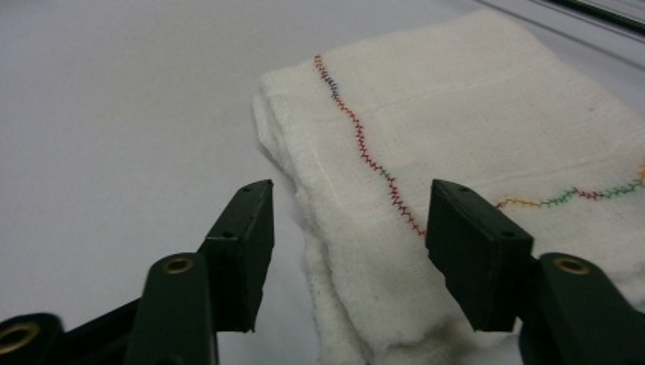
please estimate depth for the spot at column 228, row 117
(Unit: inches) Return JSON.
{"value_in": 6.7}
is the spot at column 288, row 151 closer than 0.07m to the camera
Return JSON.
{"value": false}
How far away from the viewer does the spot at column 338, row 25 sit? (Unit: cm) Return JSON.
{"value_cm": 20.4}
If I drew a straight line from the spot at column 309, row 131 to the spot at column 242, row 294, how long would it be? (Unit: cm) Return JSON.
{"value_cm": 9.0}
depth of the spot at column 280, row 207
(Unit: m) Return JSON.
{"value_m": 0.140}
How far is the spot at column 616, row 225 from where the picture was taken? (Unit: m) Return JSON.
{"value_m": 0.119}
